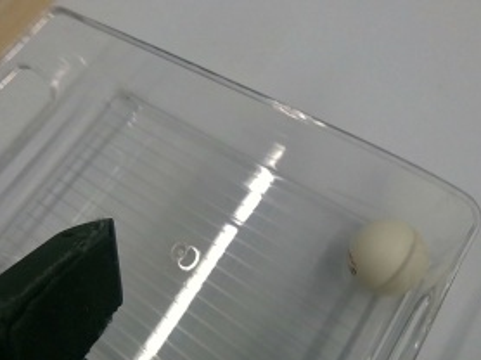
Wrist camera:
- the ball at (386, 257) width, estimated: 3.7cm
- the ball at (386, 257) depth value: 18.1cm
